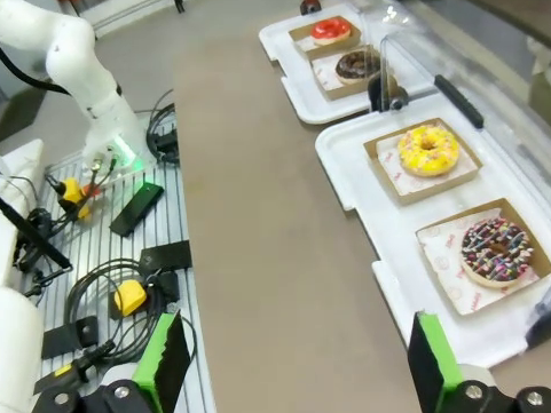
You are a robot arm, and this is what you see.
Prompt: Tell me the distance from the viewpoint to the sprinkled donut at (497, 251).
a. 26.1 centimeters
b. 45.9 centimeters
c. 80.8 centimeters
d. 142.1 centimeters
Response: b.

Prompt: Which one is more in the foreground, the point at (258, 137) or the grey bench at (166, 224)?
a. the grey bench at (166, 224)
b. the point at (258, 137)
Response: b.

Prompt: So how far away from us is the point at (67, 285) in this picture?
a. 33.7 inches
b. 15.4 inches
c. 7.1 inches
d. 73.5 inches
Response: a.

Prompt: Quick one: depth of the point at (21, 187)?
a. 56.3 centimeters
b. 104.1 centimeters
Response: b.

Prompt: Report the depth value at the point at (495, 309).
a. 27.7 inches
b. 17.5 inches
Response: b.

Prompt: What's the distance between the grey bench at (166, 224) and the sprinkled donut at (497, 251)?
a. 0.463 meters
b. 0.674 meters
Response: b.

